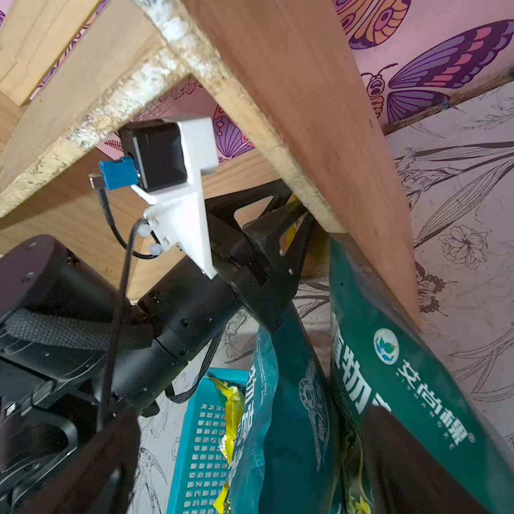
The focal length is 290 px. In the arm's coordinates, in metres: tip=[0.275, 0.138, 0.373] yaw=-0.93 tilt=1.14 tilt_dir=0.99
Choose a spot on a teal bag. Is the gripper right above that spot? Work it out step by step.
Teal bag: at (284, 466)
Where the gripper would land: (440, 448)
Gap right in the picture ≈ -0.045 m
Gap up in the picture ≈ -0.013 m
Picture right, in the arm's axes = (cos(yaw), sin(yaw)) = (cos(-0.93), sin(-0.93)) = (0.598, -0.802)
Picture up, in the arm's axes = (-sin(yaw), cos(yaw)) = (0.802, 0.598)
Move = gap right × picture right + gap up × picture up = -0.045 × (0.598, -0.802) + (-0.013) × (0.802, 0.598) = (-0.037, 0.028) m
Goal = tip + move = (0.275, 0.138) + (-0.037, 0.028) = (0.238, 0.166) m
Distance to move = √((-0.037)² + 0.028²) = 0.046 m
Lined up (within 0.02 m)? 0.046 ≥ 0.02, so no
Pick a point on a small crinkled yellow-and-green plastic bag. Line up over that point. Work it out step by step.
Small crinkled yellow-and-green plastic bag: at (235, 399)
Where the gripper would land: (440, 448)
Gap right in the picture ≈ -0.225 m
Gap up in the picture ≈ 0.055 m
Picture right, in the arm's axes = (cos(yaw), sin(yaw)) = (cos(-0.93), sin(-0.93)) = (0.598, -0.802)
Picture up, in the arm's axes = (-sin(yaw), cos(yaw)) = (0.802, 0.598)
Move = gap right × picture right + gap up × picture up = -0.225 × (0.598, -0.802) + 0.055 × (0.802, 0.598) = (-0.090, 0.213) m
Goal = tip + move = (0.275, 0.138) + (-0.090, 0.213) = (0.185, 0.351) m
Distance to move = √((-0.090)² + 0.213²) = 0.231 m
Lined up already (within 0.02 m)? 0.231 ≥ 0.02, so no
